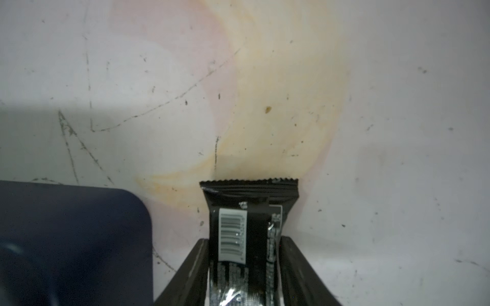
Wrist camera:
What's the left/right, up/down, in/out move that gets the jaws onto the box at pixel (66, 238) in cm? Answer: left 6.9 cm, up 2.9 cm, back 1.8 cm
The black cookie packet at pixel (249, 206) — how much sideways and how much up or down to line up in cm? Answer: right 0.3 cm, up 2.4 cm
